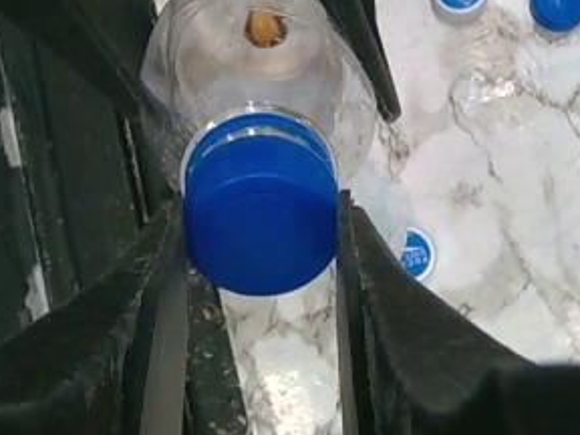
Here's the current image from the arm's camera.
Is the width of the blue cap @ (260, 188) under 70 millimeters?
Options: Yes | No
Yes

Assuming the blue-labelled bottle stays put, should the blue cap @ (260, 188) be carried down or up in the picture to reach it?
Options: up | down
up

